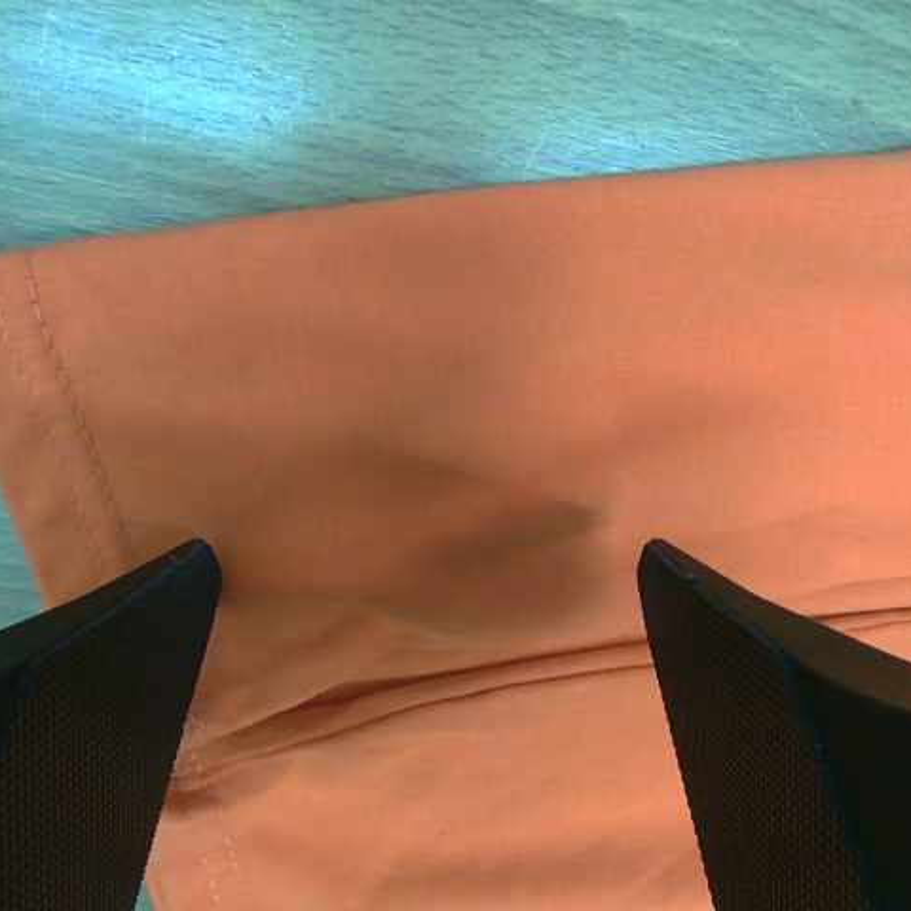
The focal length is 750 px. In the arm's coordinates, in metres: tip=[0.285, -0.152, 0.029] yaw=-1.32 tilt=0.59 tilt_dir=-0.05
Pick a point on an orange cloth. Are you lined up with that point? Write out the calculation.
Orange cloth: at (471, 380)
Going straight down, the gripper lands at: (414, 534)
Offset right in the image ≈ 0.013 m
Offset up in the image ≈ 0.033 m
Image right, in the arm's axes = (cos(yaw), sin(yaw)) = (cos(-1.32), sin(-1.32)) = (0.248, -0.969)
Image up, in the arm's axes = (-sin(yaw), cos(yaw)) = (0.969, 0.248)
Move = offset right · image right + offset up · image up = 0.013 · (0.248, -0.969) + 0.033 · (0.969, 0.248) = (0.035, -0.004) m
Target = tip + move = (0.285, -0.152) + (0.035, -0.004) = (0.320, -0.156) m
Distance to move = √(0.035² + (-0.004)²) = 0.035 m
Lined up (within 0.02 m)? 0.035 ≥ 0.02, so no
